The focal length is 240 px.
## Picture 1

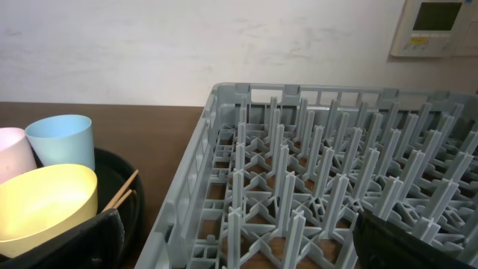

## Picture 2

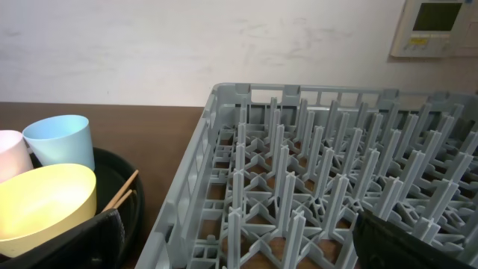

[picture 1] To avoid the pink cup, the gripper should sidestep right.
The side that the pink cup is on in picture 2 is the left.
